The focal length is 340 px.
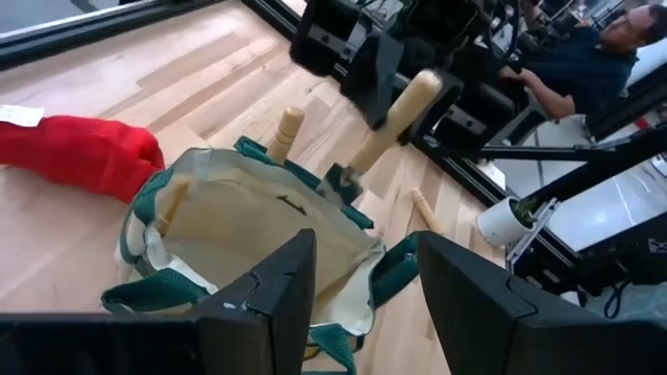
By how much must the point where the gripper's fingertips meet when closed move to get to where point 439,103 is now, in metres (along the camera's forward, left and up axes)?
(0.155, -0.071, 0.087)

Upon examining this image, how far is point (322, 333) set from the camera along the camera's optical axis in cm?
22.9

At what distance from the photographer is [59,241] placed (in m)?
0.305

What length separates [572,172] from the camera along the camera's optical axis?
64.5 cm

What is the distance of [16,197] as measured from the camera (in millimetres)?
306

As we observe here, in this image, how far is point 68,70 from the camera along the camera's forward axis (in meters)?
0.398

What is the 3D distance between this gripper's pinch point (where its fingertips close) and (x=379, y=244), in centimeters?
20.2

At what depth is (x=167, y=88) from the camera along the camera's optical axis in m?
0.461

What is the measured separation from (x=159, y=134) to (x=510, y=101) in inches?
15.26

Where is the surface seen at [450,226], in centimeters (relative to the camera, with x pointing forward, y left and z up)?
(64.0, -21.8, -6.8)

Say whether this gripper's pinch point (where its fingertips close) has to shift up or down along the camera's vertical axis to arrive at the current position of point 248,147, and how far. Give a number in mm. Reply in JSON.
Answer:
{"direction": "up", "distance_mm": 54}

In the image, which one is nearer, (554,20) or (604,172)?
(604,172)

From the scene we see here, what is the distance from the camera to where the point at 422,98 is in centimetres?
20.5

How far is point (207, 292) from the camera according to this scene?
0.692ft

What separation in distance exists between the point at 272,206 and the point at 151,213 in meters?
0.114

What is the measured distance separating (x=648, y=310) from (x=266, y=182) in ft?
2.882

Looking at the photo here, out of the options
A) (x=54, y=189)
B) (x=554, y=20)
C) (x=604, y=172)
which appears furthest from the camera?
(x=554, y=20)

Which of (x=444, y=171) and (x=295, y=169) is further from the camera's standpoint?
(x=444, y=171)

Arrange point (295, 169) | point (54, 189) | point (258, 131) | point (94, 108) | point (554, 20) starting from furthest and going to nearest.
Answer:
point (554, 20) → point (258, 131) → point (94, 108) → point (54, 189) → point (295, 169)

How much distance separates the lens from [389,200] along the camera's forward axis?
57.9 centimetres

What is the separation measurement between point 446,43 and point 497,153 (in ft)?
1.552

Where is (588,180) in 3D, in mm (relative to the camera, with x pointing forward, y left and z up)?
(641, -484, 19)

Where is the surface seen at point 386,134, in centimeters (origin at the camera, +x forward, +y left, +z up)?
(23.1, -3.4, 3.8)

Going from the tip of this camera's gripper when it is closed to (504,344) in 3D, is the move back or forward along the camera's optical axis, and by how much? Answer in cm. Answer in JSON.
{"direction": "back", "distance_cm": 5.0}

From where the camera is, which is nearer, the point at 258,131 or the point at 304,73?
the point at 258,131

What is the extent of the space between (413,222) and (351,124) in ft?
0.714

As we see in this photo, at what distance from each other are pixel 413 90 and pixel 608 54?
198.7cm
